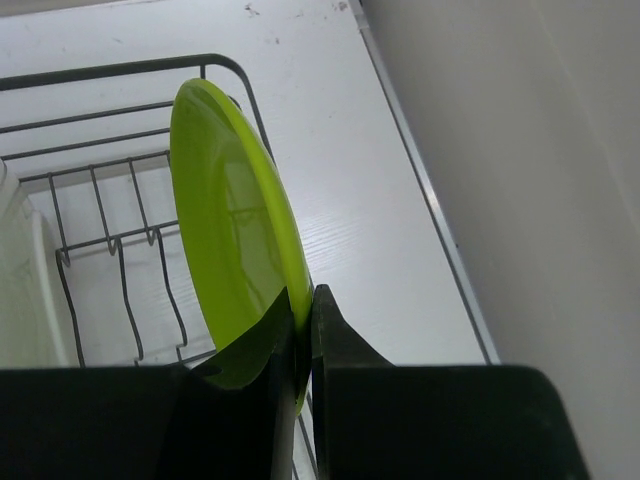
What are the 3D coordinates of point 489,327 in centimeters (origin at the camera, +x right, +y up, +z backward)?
(17.3, -8.7, -40.6)

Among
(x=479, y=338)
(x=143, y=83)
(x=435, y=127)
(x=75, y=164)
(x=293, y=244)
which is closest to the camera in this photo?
(x=293, y=244)

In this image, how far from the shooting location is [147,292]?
324 mm

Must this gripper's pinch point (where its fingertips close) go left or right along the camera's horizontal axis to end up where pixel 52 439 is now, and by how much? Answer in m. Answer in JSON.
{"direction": "left", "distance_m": 0.016}

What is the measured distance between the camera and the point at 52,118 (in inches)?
13.18

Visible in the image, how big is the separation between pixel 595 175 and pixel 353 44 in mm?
269

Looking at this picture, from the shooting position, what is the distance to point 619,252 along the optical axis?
11.14 inches

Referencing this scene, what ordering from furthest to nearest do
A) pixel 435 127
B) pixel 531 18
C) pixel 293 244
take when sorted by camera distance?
pixel 435 127 → pixel 531 18 → pixel 293 244

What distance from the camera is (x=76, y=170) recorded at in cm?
32.8

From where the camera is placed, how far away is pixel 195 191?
0.217 m

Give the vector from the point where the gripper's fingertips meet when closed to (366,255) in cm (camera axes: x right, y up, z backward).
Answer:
(4.8, 0.7, -22.9)

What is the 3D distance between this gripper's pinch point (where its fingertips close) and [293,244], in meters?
0.037

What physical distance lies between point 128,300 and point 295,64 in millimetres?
274

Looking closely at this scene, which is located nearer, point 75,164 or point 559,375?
point 75,164

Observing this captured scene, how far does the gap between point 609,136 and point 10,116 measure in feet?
1.517

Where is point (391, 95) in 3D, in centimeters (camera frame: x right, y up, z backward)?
(7.6, 16.1, -43.1)

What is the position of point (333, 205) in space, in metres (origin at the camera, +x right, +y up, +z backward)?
(0.011, 0.036, -0.380)

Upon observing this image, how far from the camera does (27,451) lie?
0.030 meters

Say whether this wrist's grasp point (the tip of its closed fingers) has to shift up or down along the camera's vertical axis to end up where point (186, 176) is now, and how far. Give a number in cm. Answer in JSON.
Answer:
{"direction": "up", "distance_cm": 5.5}

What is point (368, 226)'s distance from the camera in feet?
1.261

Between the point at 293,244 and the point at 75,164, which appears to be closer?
the point at 293,244

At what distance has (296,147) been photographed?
0.382 meters

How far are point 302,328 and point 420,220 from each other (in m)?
0.312

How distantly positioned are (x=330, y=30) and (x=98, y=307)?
350mm

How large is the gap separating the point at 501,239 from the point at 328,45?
26.6 cm

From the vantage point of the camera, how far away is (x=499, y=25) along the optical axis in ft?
1.045

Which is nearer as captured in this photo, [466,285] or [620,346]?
[620,346]
